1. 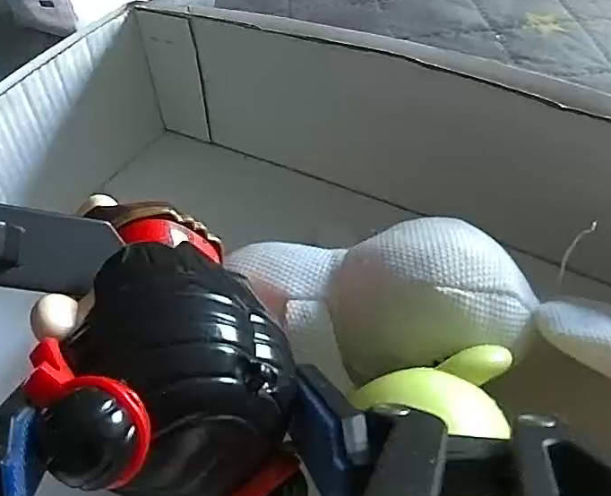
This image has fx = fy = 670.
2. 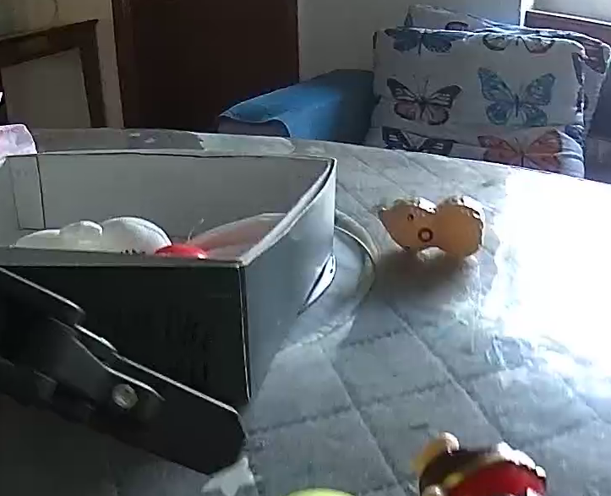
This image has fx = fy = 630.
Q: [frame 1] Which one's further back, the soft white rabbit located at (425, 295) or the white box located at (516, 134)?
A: white box
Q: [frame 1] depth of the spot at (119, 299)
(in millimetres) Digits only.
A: 132
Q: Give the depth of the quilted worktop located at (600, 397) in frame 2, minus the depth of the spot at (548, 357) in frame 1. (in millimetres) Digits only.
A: 90
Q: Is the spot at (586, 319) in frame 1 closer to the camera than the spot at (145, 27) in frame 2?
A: yes
